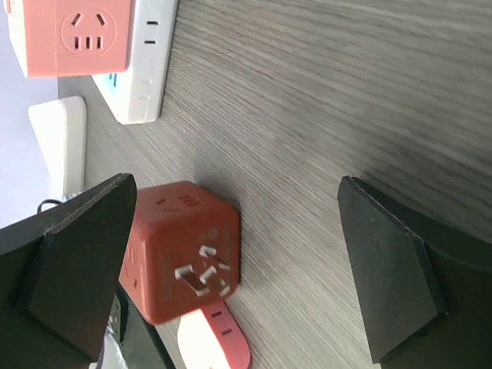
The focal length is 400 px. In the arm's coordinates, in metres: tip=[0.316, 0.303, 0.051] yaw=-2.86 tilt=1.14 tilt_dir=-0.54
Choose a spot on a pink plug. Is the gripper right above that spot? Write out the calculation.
Pink plug: at (214, 349)
Going straight down, the gripper lands at: (310, 173)
Gap right in the image ≈ -0.063 m
Gap up in the image ≈ -0.118 m
Image right, in the arm's axes = (cos(yaw), sin(yaw)) = (cos(-2.86), sin(-2.86)) = (-0.961, -0.278)
Image up, in the arm's axes = (-sin(yaw), cos(yaw)) = (0.278, -0.961)
Move = gap right × image right + gap up × image up = -0.063 × (-0.961, -0.278) + (-0.118) × (0.278, -0.961) = (0.028, 0.131) m
Target = tip + move = (0.316, 0.303) + (0.028, 0.131) = (0.344, 0.434) m
Distance to move = √(0.028² + 0.131²) = 0.134 m
Lined up (within 0.02 m)? 0.134 ≥ 0.02, so no
